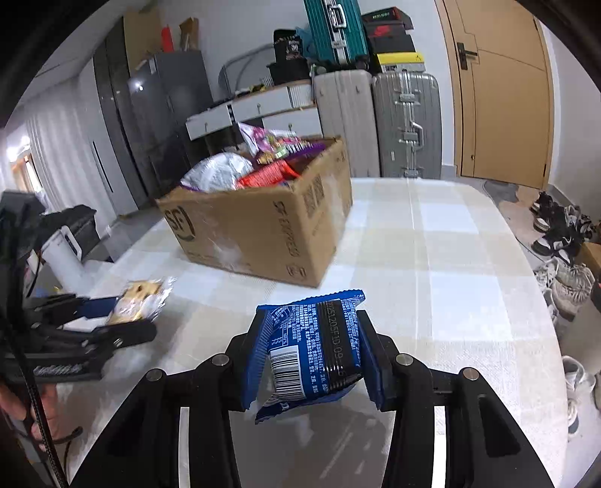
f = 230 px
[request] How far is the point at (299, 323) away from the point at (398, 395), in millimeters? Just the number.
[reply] 62
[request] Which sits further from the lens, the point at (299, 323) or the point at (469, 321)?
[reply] point at (469, 321)
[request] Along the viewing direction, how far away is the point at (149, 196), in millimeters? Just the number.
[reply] 2318
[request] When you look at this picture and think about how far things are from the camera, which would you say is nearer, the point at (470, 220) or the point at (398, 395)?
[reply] point at (398, 395)
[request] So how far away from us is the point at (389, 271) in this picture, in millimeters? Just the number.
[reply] 236
